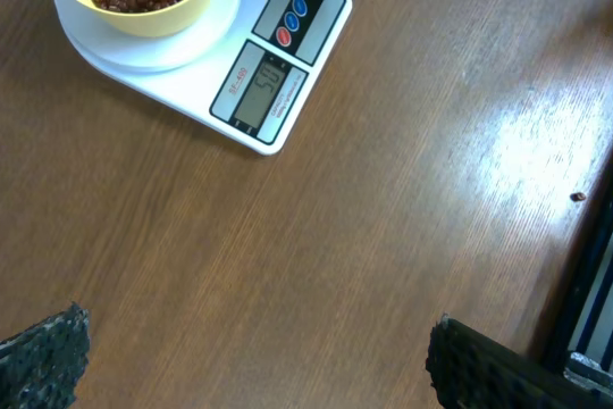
- The scale seen at (233, 69): how far in front of the fingers, along the direction the hand points? Round it.
- 9 inches
- Estimate the left/right move needed to align the gripper with the scale seen at (233, 69). Round it.
- 1 inch left
- my fingertips and the bowl seen at (165, 22): how far apart? Round it.
- 9 inches
- In the robot's wrist image, does the tool tip move up or down to aim at the scale seen at (233, 69)?
- up
